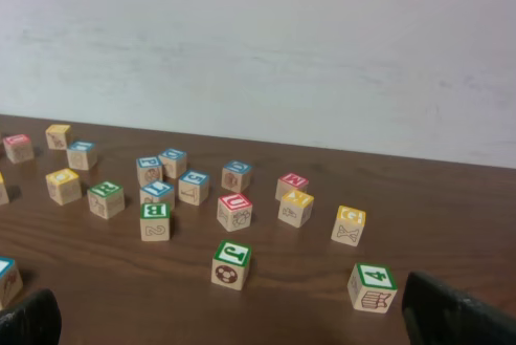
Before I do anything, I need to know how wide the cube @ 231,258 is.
Around 3 centimetres across.
